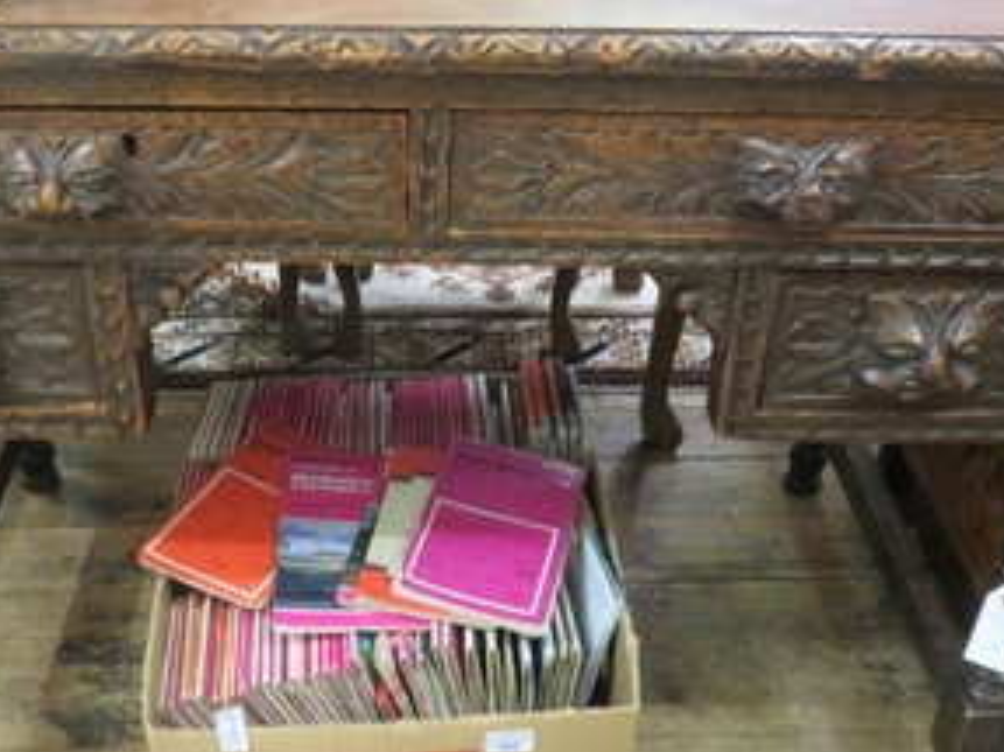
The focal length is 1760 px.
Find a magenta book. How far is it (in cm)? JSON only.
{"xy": [495, 536], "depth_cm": 151.9}
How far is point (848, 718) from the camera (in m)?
1.746
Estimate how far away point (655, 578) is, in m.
1.915
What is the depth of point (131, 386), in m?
1.316
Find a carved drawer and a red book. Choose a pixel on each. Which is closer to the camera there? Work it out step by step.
Carved drawer: at (57, 166), depth ≈ 119.9 cm
Red book: at (229, 526), depth ≈ 155.1 cm
Depths: 119.9 < 155.1
Closer to the camera: carved drawer
